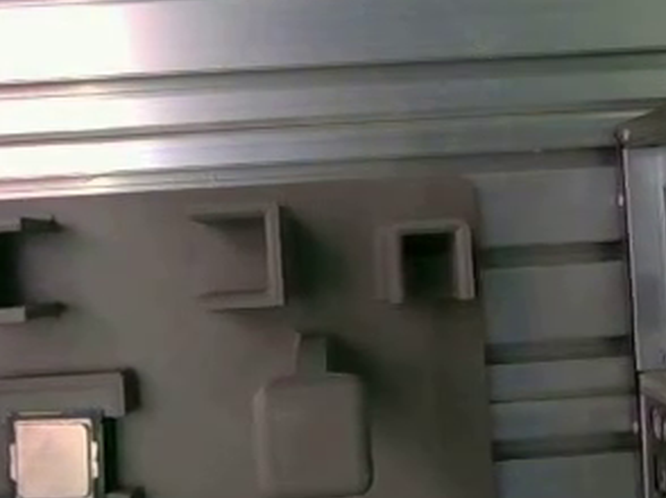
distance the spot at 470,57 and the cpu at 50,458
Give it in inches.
About 9.2 in
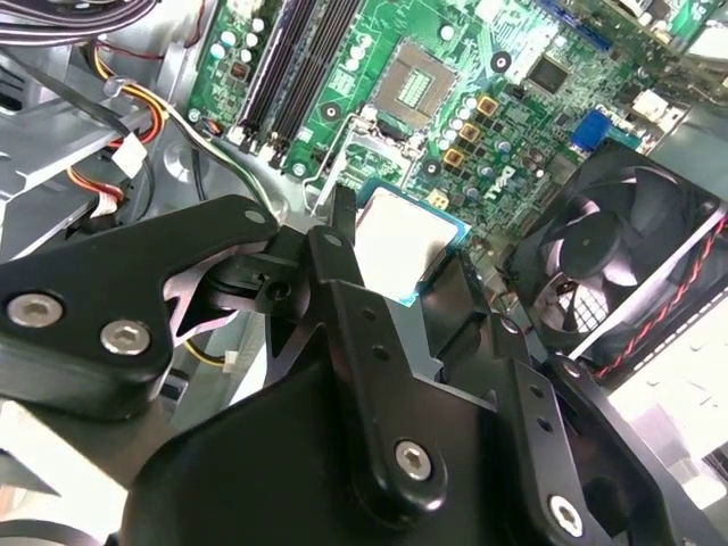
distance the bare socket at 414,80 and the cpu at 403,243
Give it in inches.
About 6.4 in
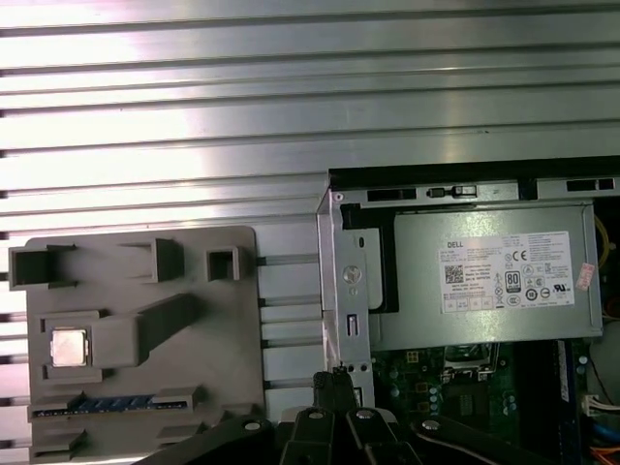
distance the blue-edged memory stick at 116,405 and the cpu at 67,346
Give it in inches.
About 2.8 in
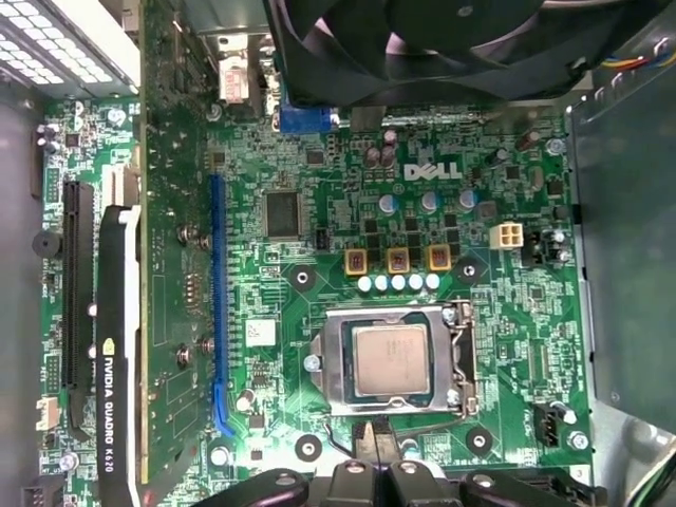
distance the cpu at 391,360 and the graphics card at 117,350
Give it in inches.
About 4.2 in
